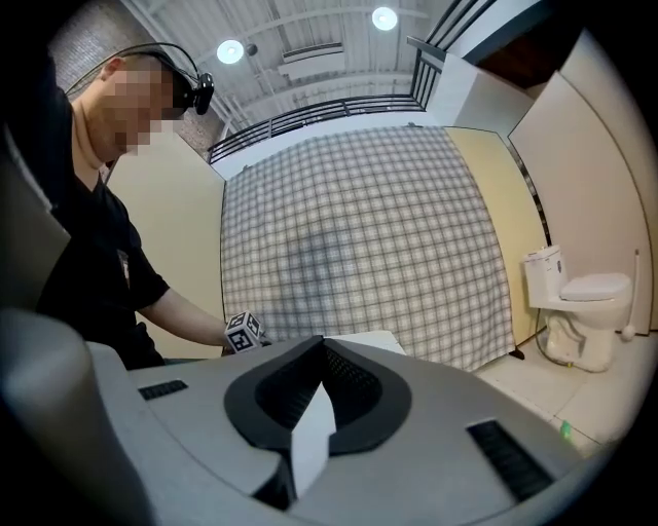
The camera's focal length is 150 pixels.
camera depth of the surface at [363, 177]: 85.9 centimetres
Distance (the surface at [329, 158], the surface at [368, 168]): 26.8 centimetres
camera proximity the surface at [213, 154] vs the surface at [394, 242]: the surface at [394, 242]
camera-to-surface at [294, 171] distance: 95.4 centimetres
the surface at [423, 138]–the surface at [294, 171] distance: 97.7 centimetres
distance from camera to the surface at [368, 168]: 86.4 centimetres
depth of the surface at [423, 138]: 85.5 centimetres
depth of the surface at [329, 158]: 91.5 centimetres
